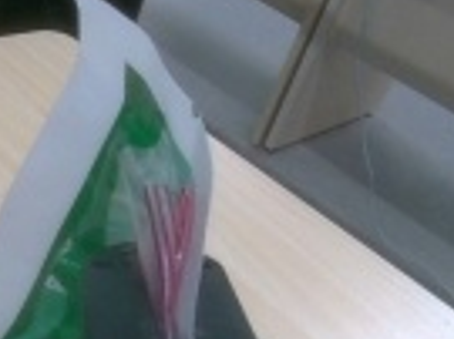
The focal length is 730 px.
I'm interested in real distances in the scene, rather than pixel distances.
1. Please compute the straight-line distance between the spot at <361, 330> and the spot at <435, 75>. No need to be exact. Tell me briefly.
About 1.4 metres apart.
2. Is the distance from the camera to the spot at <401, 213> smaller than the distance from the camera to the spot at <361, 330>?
no
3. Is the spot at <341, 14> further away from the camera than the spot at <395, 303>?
yes
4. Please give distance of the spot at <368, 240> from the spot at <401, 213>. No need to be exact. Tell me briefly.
The distance is about 0.2 metres.
